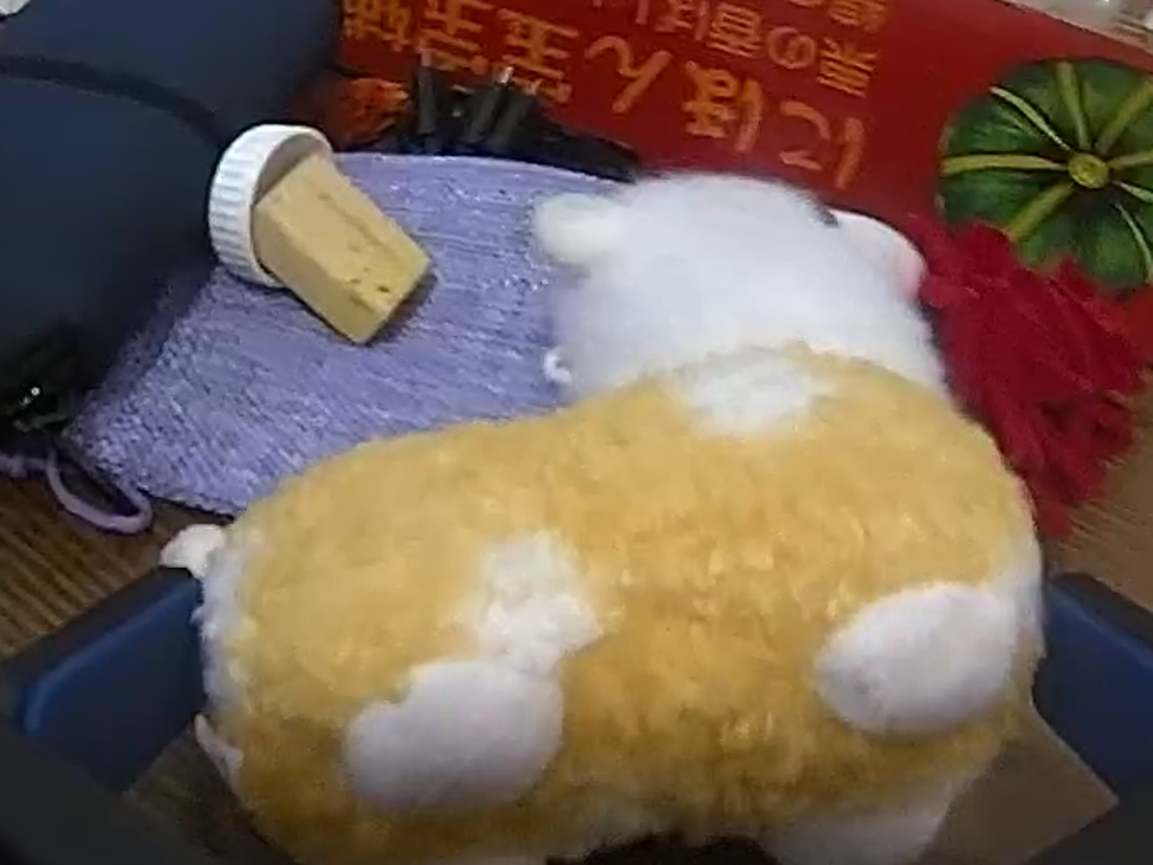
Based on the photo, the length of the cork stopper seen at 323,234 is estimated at 44 millimetres.
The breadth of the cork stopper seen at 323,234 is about 26 millimetres.
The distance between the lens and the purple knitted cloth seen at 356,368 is 221 millimetres.
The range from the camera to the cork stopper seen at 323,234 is 221 millimetres.
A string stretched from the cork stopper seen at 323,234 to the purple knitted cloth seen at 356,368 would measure 25 millimetres.
